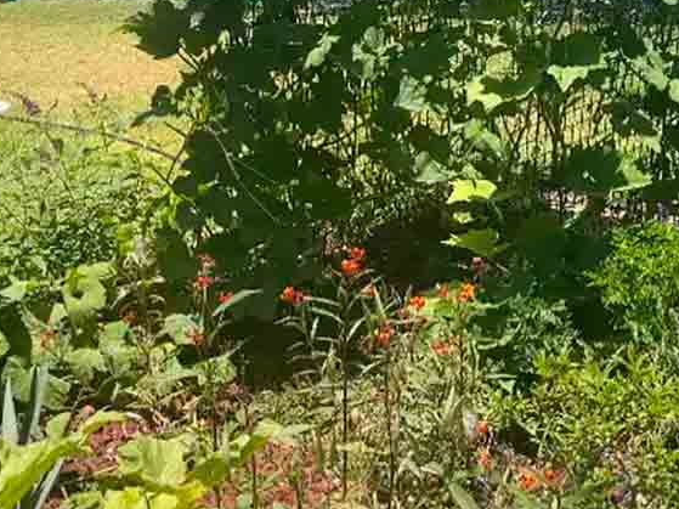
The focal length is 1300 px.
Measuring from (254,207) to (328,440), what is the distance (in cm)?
111

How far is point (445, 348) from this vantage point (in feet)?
11.4

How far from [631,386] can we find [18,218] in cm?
236

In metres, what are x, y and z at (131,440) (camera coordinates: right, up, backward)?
(-0.58, -0.51, -3.59)

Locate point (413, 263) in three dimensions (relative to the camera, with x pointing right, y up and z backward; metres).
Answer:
(0.29, -0.03, -5.03)

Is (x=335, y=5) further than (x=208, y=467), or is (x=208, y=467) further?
(x=335, y=5)

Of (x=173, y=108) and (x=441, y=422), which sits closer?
(x=441, y=422)

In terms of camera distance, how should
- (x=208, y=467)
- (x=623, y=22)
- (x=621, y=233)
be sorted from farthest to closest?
1. (x=623, y=22)
2. (x=621, y=233)
3. (x=208, y=467)

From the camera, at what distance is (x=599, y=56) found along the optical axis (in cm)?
420

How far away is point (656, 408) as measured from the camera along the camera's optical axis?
321cm

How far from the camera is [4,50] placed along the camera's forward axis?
579 inches

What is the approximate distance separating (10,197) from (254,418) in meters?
1.63

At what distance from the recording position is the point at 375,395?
11.4 feet

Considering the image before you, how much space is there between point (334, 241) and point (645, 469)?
2053 millimetres

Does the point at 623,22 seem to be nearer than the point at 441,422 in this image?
No

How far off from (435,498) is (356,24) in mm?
1930

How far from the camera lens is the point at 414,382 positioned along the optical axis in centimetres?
339

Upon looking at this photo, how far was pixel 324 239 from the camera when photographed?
477 centimetres

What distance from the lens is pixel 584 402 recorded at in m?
3.28

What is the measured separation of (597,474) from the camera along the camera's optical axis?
10.00ft

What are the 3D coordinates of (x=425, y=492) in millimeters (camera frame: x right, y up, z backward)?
(207, -571, -3142)

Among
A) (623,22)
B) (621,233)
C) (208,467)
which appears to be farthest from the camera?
(623,22)

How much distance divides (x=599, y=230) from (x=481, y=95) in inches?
29.4
